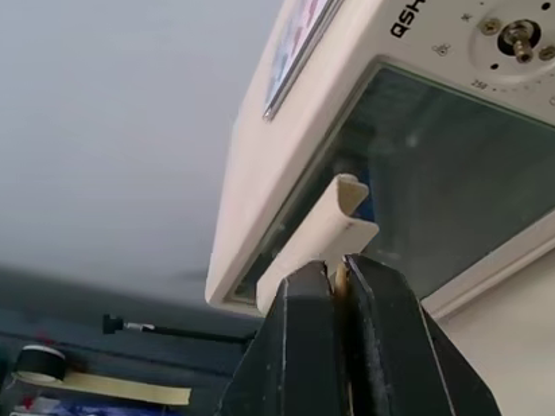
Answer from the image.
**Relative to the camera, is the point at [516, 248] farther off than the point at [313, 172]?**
yes

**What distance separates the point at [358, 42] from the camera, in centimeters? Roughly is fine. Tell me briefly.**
It's about 21 centimeters away.

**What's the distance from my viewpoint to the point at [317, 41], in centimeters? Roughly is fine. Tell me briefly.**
26 centimeters.

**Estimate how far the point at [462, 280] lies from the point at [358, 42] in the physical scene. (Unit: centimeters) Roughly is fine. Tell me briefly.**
22 centimeters or so.

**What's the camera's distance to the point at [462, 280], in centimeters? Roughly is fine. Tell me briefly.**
37 centimeters from the camera.

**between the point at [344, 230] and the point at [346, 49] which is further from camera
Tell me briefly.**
The point at [344, 230] is further away.

